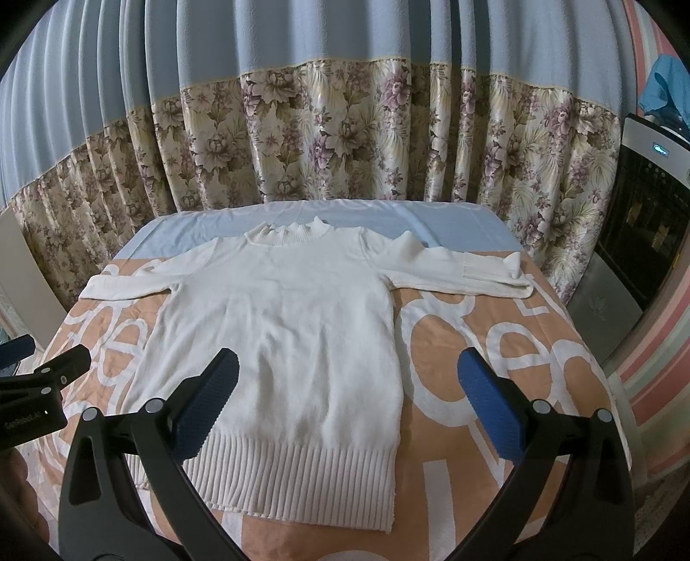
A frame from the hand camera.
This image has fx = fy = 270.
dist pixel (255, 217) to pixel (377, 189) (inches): 16.7
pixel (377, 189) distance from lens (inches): 33.6
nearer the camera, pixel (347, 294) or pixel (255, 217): pixel (347, 294)
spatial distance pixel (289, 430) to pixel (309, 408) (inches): 1.3
